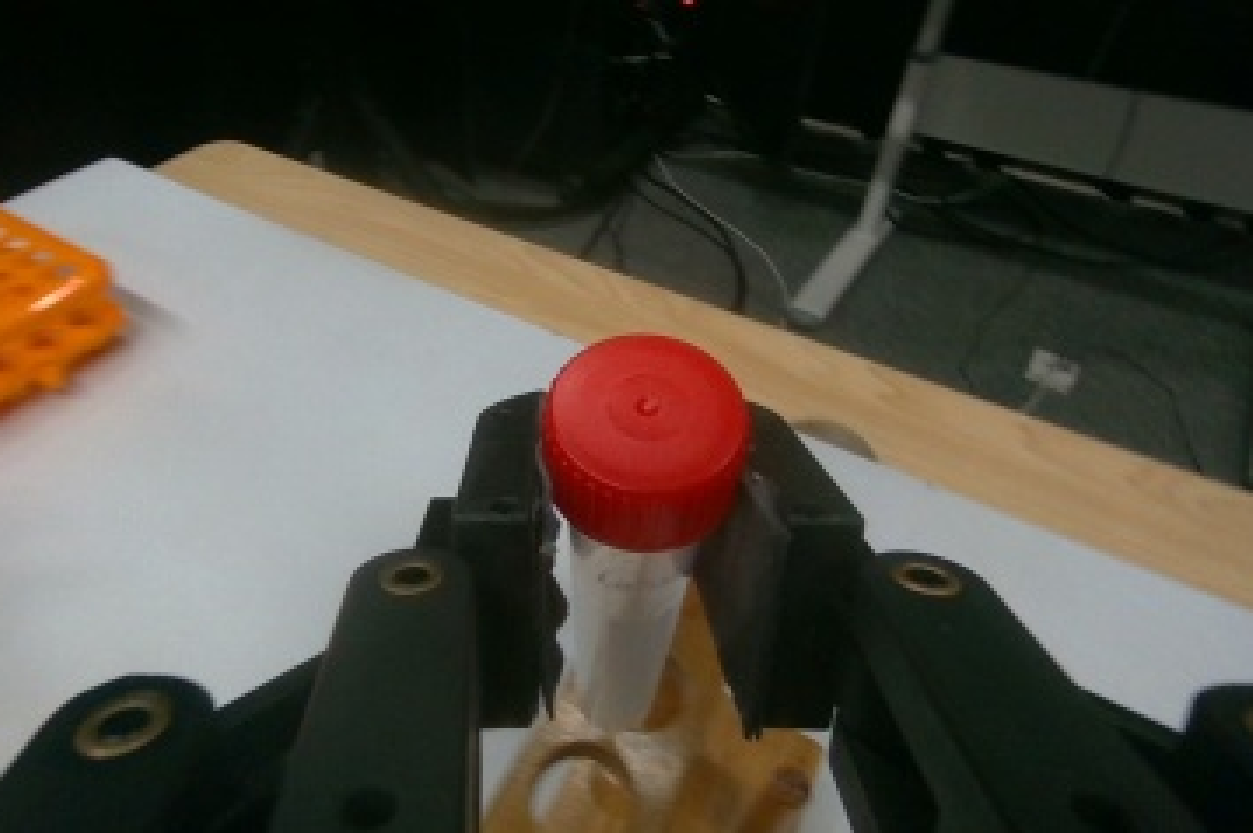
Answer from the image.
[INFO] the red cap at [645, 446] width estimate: 2.1 cm.
